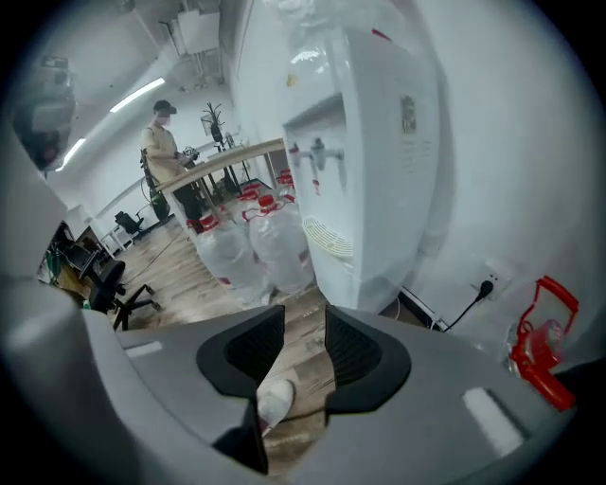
Q: is the surface at (288, 139) nearer to camera compared to the surface at (229, 196)
(Y/N)
A: Y
Q: is the surface at (229, 192) nearer to camera compared to the surface at (187, 278)
(Y/N)
A: N
Q: is the surface at (309, 114) nearer to camera compared to the surface at (207, 152)
(Y/N)
A: Y
Q: How far back from the lens is the surface at (316, 149)? No need to be exact.
A: 21 centimetres
